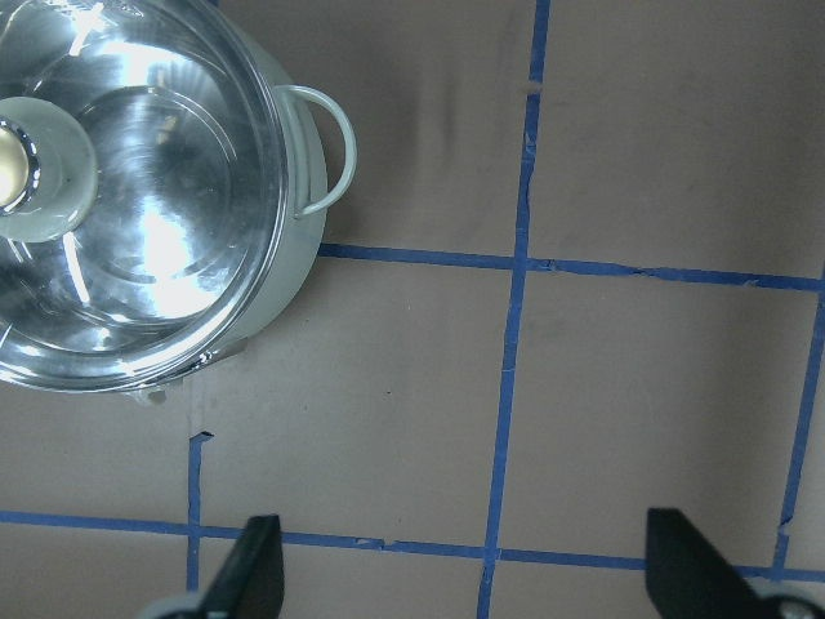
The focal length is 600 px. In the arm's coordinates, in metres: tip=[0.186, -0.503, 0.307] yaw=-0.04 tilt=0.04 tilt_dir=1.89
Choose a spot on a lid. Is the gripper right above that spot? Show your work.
Lid: pixel (145, 160)
Where the gripper would land: (438, 355)
Offset right in the picture ≈ -0.171 m
Offset up in the picture ≈ 0.134 m
Picture right, in the arm's axes = (cos(yaw), sin(yaw)) = (cos(-0.04), sin(-0.04)) = (0.999, -0.040)
Picture up, in the arm's axes = (-sin(yaw), cos(yaw)) = (0.040, 0.999)
Move = offset right × picture right + offset up × picture up = -0.171 × (0.999, -0.040) + 0.134 × (0.040, 0.999) = (-0.165, 0.141) m
Goal = tip + move = (0.186, -0.503) + (-0.165, 0.141) = (0.021, -0.362) m
Length of the move = √((-0.165)² + 0.141²) = 0.217 m
Lined up (within 0.02 m)? 0.217 ≥ 0.02, so no
